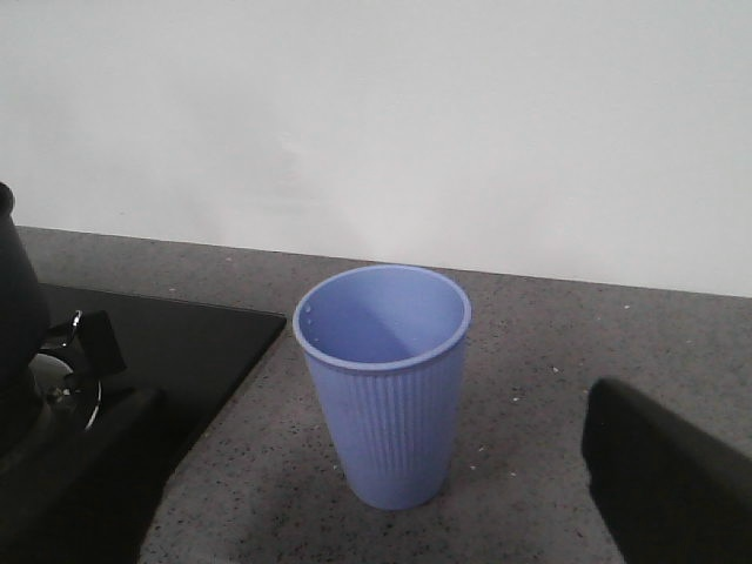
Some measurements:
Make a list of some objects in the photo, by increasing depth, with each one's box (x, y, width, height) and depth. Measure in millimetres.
- blue plastic cup: [294, 266, 177, 244], 313 mm
- black pot: [0, 182, 49, 206], 320 mm

